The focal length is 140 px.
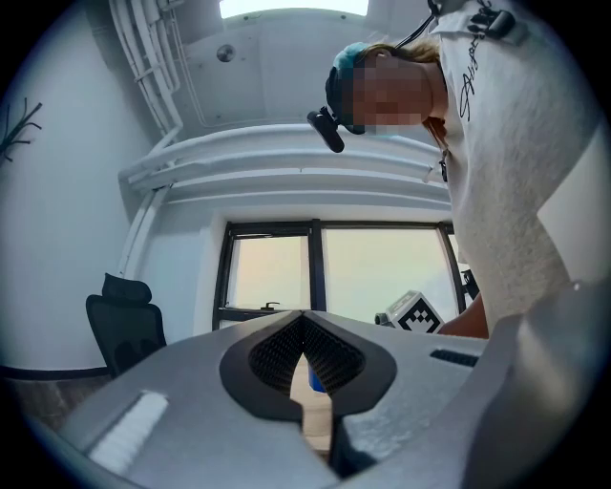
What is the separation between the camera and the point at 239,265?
1.333 metres

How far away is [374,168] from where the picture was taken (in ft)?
3.411

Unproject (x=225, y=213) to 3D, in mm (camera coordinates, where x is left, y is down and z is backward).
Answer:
(735, -269, -1273)

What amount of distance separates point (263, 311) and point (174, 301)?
0.740 m

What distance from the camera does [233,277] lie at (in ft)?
4.199

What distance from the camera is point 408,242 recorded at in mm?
1417

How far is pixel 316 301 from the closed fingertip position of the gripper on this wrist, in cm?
110.4

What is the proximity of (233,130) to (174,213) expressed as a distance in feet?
3.451

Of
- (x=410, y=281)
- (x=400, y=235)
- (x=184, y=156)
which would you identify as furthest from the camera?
(x=400, y=235)

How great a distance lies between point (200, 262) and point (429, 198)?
7.626ft

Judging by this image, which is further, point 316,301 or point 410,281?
point 410,281

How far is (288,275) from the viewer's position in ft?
4.263

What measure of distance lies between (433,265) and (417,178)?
996 mm

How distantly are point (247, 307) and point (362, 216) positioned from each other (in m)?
1.387

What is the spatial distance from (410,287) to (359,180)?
1174 mm

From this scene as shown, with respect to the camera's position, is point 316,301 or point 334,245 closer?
point 316,301

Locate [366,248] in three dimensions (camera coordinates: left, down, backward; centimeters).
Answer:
(-64.4, 7.4, -139.3)

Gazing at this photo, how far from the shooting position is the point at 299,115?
1.599 meters

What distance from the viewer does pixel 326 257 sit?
4.471ft

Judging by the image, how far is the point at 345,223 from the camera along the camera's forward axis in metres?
1.451

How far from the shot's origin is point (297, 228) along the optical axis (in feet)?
4.628

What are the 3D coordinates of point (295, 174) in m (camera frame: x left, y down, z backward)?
(0.062, -0.579, -1.173)

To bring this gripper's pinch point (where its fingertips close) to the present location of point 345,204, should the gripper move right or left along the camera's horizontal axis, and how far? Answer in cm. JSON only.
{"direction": "right", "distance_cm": 35.8}

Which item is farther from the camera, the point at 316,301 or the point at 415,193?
the point at 415,193

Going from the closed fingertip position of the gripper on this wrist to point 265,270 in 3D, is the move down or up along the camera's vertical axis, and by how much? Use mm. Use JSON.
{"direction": "down", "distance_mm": 221}

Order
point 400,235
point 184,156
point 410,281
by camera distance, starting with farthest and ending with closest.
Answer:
point 400,235 → point 410,281 → point 184,156

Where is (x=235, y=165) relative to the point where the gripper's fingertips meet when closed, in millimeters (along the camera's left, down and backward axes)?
(531, -643, -877)
